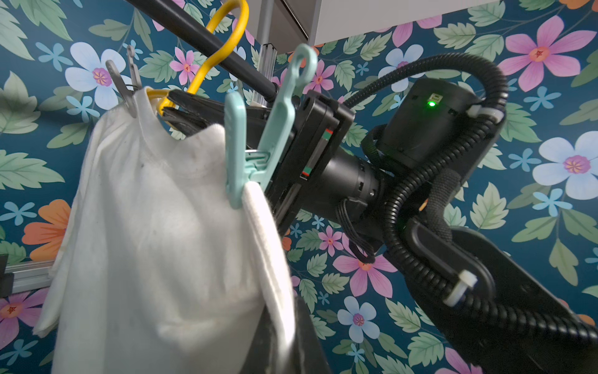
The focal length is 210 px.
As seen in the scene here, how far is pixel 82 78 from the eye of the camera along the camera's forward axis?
313 millimetres

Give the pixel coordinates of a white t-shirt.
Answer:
(156,226)

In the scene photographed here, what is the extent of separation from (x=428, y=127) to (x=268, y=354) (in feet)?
0.516

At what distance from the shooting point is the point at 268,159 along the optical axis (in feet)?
0.329

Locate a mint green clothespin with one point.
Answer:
(239, 146)

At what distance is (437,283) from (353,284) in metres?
0.362

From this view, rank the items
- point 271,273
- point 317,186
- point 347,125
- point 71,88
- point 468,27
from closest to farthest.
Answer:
point 271,273
point 347,125
point 317,186
point 71,88
point 468,27

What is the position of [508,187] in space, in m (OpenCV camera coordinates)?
(0.347, -0.001, 0.329)

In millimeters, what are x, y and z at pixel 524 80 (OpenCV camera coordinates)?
(373, -159, 330)

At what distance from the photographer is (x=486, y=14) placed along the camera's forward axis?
363 mm

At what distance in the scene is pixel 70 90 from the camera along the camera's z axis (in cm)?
30.5

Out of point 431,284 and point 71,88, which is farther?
point 71,88

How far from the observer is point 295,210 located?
145 millimetres

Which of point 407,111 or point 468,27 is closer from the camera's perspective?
point 407,111

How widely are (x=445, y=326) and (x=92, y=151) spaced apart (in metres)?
0.334

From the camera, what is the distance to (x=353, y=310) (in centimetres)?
45.3

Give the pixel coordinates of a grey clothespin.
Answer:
(118,79)

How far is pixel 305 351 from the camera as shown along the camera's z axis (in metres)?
0.063

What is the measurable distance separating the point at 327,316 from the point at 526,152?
1.514 ft

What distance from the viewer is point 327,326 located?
484 millimetres
